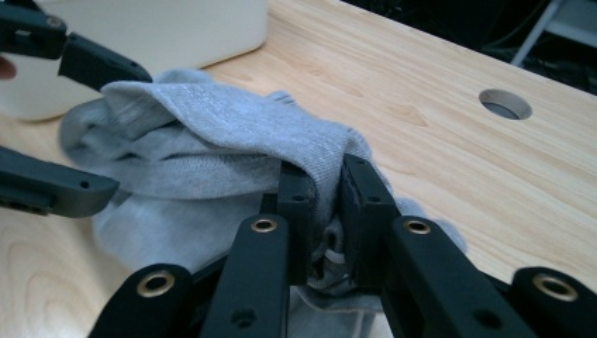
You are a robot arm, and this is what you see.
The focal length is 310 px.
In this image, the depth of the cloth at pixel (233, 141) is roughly 10.8 centimetres.
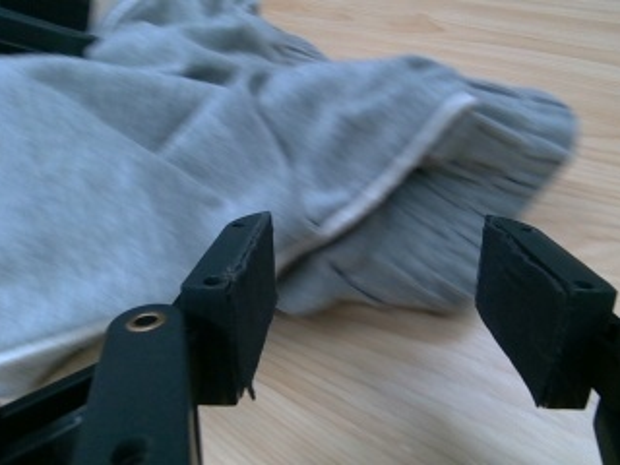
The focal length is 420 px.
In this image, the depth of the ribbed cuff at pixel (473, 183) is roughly 12.6 centimetres.
